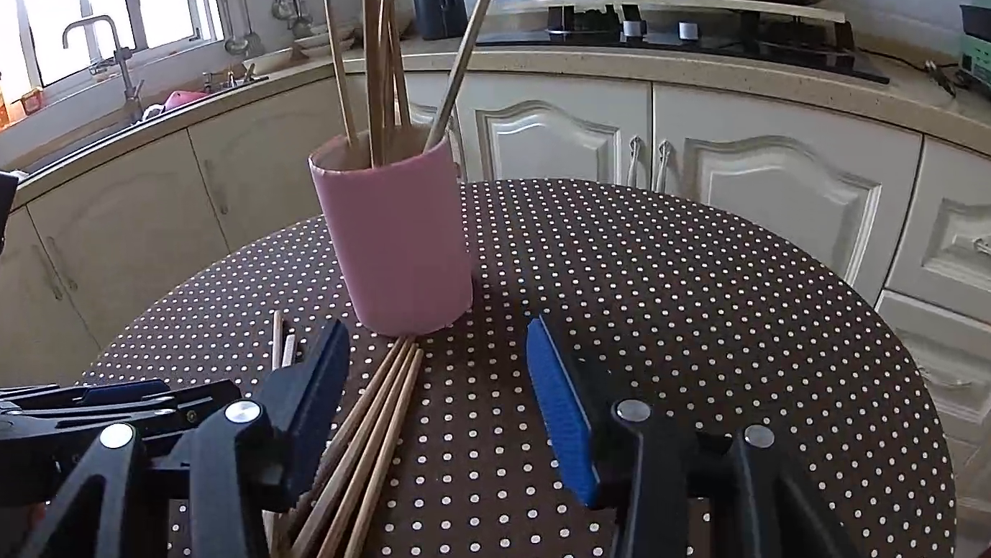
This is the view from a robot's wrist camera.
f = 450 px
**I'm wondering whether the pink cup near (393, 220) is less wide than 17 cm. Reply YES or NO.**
YES.

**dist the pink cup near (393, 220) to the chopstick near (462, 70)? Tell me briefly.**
The estimated distance from the chopstick near (462, 70) to the pink cup near (393, 220) is 89 mm.

